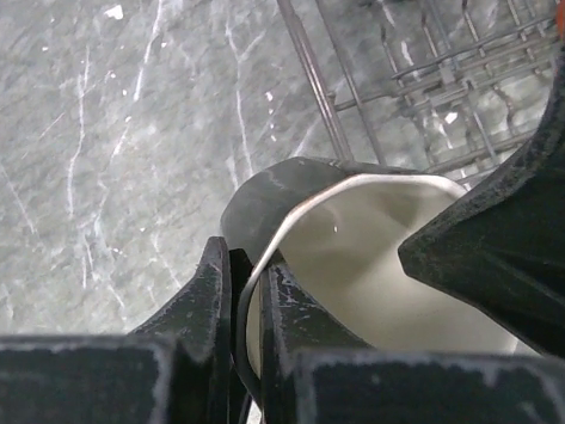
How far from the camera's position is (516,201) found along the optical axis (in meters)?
0.110

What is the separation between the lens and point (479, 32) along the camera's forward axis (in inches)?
12.87

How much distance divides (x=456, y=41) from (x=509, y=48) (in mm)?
35

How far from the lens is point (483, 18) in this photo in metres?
0.326

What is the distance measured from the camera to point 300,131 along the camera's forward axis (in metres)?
0.339

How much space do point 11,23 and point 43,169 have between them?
11.9cm

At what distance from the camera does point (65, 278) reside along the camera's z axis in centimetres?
35.6

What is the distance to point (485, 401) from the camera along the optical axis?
34 mm

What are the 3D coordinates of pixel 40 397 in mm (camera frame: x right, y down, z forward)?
(-17, 13, 32)

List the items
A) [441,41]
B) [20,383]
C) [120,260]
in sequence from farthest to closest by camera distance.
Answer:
[120,260] > [441,41] > [20,383]

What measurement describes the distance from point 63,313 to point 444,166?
12.03 inches

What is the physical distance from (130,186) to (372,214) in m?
0.226

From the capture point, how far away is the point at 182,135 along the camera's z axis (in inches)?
13.56

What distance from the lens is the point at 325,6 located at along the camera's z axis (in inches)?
13.12

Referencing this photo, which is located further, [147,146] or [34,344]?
[147,146]

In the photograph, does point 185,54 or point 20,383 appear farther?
point 185,54

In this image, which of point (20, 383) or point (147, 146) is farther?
point (147, 146)

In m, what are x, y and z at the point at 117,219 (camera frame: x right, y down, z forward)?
(-0.126, 0.005, 0.351)

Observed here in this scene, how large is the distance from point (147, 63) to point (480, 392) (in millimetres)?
353

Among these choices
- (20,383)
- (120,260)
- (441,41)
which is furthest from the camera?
(120,260)

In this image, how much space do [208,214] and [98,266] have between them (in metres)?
0.096

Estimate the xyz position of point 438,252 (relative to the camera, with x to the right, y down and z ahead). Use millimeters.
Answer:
(48, 12, 147)

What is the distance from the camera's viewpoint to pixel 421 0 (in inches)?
12.92
